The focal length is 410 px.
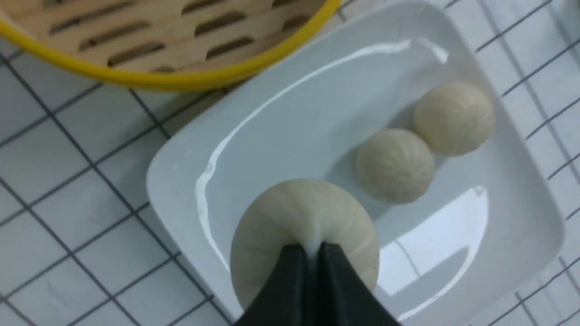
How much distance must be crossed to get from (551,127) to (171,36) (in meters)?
0.288

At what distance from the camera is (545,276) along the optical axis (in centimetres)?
33.6

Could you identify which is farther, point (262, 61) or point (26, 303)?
point (26, 303)

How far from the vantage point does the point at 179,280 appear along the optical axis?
0.896ft

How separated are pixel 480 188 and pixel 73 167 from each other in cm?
28.4

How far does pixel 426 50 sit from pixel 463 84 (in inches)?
1.47

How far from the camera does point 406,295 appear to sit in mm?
309

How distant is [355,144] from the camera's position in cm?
28.6

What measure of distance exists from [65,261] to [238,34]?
176 mm

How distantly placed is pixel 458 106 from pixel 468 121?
12 mm

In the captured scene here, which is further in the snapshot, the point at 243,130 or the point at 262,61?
the point at 243,130

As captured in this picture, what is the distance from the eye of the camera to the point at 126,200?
26.0 centimetres

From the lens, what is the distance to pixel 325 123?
27.8 cm

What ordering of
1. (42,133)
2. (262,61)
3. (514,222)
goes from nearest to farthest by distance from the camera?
(262,61), (42,133), (514,222)

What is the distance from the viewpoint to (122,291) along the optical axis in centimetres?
26.6

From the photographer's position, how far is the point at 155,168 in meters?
0.237

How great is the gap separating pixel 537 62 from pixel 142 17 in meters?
0.284

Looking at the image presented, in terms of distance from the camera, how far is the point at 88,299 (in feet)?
0.858

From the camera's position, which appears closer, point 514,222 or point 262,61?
point 262,61

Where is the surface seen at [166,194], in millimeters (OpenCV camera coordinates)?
(-75, 16, 242)

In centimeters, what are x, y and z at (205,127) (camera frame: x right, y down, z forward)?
(-5.2, -2.4, 24.4)

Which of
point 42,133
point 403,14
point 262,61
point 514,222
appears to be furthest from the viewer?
point 514,222

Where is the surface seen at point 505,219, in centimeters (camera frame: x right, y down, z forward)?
(16.5, 4.0, 32.0)
